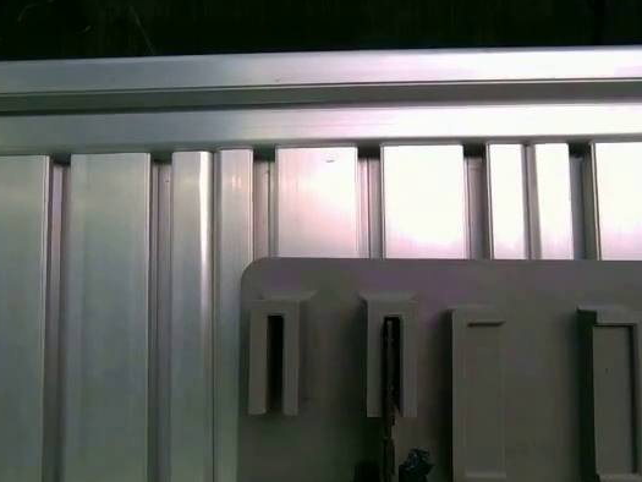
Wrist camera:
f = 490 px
(1) What's the z-distance of the point at (207, 356) from the camera?
Solution: ~17.6 cm
(2) Tell me the distance between the camera and the point at (512, 414).
Solution: ~16.4 cm
(3) Tell me the distance between the camera and the point at (409, 180).
Solution: ~17.9 cm
(4) Tell me the distance from the viewpoint to the point at (399, 6).
Solution: ~99.6 cm
(5) What is the depth value of the point at (251, 164)?
Solution: ~18.1 cm
(6) i need the depth for the point at (58, 450)
Solution: ~17.6 cm
(7) How far from the camera would you say the point at (170, 146) is?
Solution: ~18.3 cm
